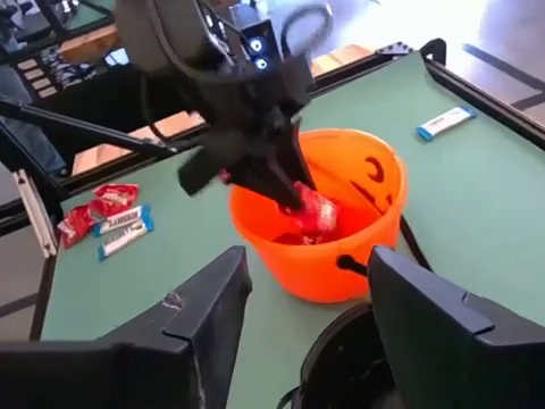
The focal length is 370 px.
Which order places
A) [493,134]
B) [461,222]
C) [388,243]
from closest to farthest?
1. [388,243]
2. [461,222]
3. [493,134]

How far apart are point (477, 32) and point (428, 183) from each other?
2.529m

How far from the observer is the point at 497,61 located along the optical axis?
215.2 centimetres

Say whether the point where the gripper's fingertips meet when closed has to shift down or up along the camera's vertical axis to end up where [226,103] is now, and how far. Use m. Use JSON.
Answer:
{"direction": "up", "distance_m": 0.101}

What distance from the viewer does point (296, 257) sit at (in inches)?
12.68

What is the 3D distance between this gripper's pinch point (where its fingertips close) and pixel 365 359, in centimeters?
24.0

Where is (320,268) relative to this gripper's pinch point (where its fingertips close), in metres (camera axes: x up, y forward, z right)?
(-0.040, 0.227, 0.031)

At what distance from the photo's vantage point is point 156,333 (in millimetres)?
60

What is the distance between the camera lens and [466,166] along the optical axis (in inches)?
19.92

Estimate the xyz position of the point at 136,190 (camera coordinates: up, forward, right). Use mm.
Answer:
(26, 672, -244)

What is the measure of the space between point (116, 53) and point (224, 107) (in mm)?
1549

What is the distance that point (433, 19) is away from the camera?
2718 millimetres

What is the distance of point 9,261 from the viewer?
2.110 m

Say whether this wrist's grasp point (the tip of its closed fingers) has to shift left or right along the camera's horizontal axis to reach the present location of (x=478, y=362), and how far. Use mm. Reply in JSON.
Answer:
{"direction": "right", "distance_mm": 20}

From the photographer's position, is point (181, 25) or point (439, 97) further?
point (439, 97)

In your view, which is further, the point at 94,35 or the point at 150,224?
the point at 94,35

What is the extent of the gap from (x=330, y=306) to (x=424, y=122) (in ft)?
1.162

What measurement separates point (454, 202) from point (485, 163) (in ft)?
0.284

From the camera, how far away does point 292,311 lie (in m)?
0.429

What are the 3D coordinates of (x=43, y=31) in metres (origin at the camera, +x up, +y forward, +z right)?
(0.775, 1.660, -1.024)

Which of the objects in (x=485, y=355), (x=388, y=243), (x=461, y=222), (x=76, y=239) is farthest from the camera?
(x=76, y=239)

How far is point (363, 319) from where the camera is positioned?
27.8cm

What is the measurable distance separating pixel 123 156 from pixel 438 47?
0.658m

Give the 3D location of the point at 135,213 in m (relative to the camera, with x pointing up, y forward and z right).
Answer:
(-0.014, 0.627, -0.230)

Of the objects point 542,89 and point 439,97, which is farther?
point 542,89

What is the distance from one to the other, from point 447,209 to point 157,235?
423 mm

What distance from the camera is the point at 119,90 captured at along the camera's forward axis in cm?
165.0
